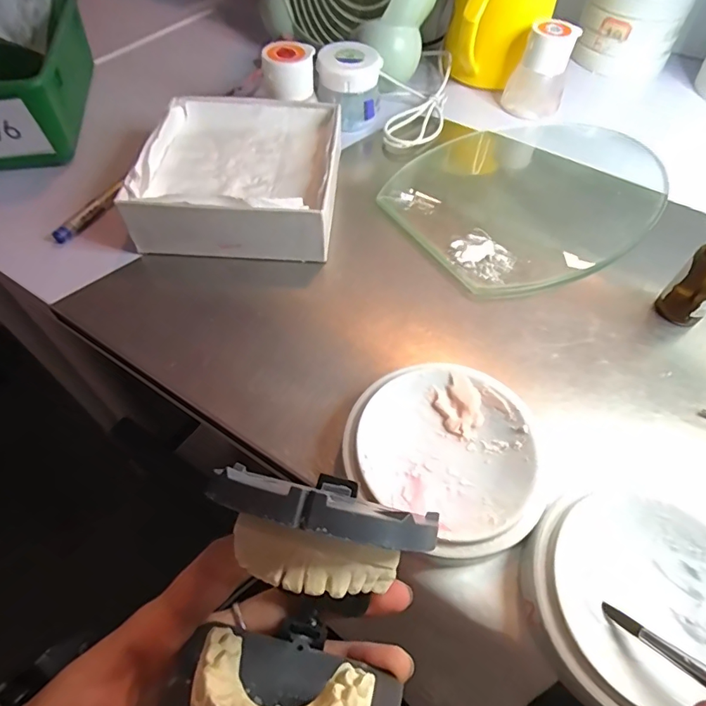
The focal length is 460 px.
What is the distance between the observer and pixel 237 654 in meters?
0.14

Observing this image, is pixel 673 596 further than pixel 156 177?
No

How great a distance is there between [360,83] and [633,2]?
11.00 inches

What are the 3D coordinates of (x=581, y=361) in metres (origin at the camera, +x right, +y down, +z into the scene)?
(0.129, 0.005, 0.261)

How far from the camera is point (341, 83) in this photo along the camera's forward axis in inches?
14.21

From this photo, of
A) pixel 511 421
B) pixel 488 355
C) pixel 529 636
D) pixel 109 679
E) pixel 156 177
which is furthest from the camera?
pixel 156 177

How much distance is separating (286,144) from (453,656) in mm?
328

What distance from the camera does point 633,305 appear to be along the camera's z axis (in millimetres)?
288

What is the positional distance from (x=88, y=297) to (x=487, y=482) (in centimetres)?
25.4

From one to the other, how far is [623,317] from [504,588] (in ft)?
0.59

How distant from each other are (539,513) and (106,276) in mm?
281

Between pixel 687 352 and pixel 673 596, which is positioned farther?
pixel 687 352

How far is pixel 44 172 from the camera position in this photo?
1.151ft

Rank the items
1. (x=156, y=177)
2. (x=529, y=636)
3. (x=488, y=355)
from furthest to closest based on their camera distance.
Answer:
1. (x=156, y=177)
2. (x=488, y=355)
3. (x=529, y=636)

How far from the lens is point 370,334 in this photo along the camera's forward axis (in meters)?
0.27

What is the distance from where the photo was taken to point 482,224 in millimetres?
323

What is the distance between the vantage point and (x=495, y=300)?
0.929 ft

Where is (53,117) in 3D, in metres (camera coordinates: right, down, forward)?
(-0.212, -0.167, 0.328)

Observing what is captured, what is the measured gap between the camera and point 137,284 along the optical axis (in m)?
0.29

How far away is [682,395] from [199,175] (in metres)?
0.32

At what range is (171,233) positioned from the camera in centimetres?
28.7

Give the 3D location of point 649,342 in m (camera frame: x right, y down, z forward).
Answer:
(0.174, -0.006, 0.272)
